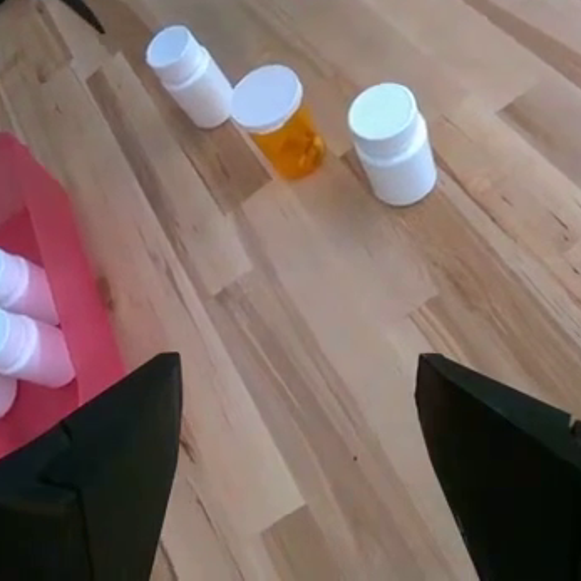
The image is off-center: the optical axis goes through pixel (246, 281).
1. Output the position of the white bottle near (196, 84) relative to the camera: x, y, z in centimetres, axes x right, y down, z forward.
(-4.2, -13.7, 38.2)
